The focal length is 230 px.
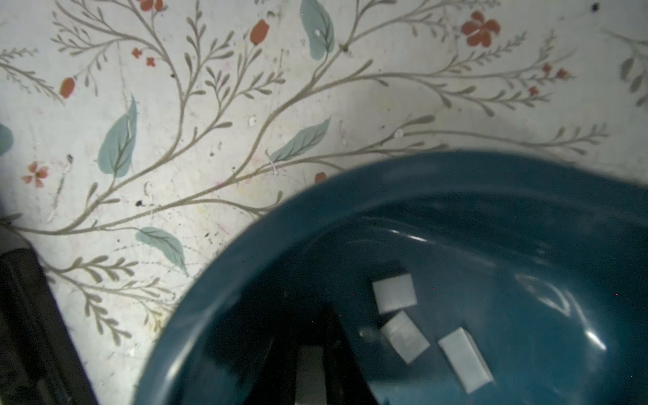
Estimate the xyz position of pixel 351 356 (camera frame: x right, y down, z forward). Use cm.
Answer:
(1.2, 4.6, 6.9)

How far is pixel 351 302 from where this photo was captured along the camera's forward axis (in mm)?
97

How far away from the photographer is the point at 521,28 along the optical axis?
0.095 metres

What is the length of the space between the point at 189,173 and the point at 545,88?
0.507 feet

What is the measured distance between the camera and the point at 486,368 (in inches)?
3.80

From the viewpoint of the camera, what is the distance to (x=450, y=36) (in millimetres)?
95

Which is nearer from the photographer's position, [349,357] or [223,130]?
[349,357]

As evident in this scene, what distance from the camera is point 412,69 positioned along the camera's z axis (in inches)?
3.76

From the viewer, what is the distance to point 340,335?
0.078 metres

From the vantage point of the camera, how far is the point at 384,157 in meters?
0.097

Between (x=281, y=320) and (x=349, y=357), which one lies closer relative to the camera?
(x=349, y=357)

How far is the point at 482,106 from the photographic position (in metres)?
0.096

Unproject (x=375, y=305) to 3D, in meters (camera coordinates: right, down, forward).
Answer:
(0.027, 0.043, 0.096)

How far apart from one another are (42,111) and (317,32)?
0.400 ft

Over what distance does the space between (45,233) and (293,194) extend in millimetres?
110

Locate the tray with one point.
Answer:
(245,267)

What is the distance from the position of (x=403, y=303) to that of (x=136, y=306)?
0.381ft
